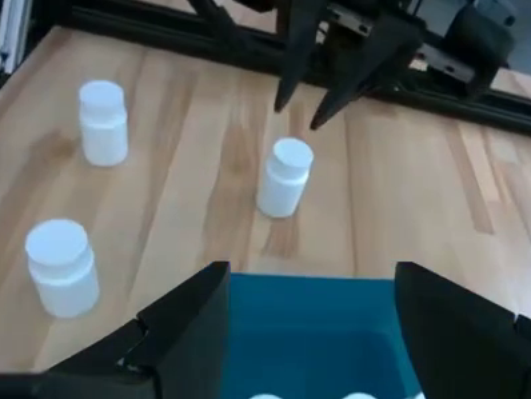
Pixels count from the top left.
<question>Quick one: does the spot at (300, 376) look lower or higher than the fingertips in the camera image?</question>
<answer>In the camera image, the spot at (300, 376) appears lower than the fingertips.</answer>
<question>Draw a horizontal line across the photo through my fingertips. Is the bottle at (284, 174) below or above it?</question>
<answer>In the photo, the bottle at (284, 174) is above the fingertips.</answer>
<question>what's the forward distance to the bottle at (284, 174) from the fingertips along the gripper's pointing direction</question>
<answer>26.7 centimetres more.</answer>
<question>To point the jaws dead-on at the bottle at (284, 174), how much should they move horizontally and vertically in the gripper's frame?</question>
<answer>The gripper should go 0.9 centimetres to the left and 4.5 centimetres down.</answer>
